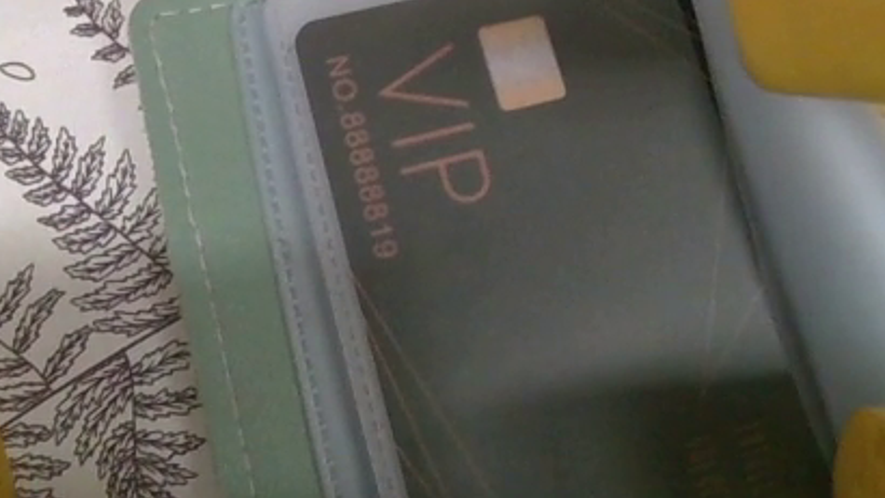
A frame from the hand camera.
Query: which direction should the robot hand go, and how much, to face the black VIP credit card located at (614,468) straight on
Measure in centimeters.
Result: right by 2.1, down by 0.1
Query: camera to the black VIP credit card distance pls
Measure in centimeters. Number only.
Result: 9.3
